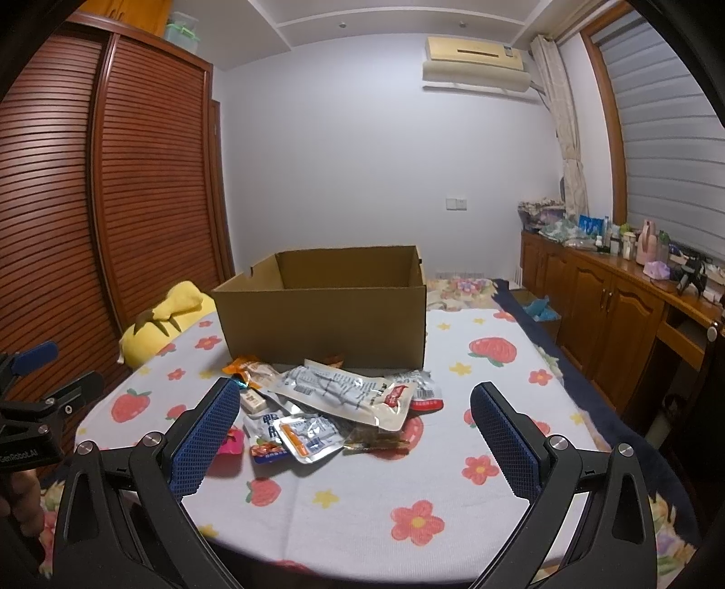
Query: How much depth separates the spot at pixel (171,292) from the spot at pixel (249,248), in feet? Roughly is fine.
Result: 5 feet.
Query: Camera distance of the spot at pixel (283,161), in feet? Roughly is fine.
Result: 7 feet.
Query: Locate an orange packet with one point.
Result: (247,364)
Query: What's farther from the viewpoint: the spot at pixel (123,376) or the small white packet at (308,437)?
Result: The spot at pixel (123,376).
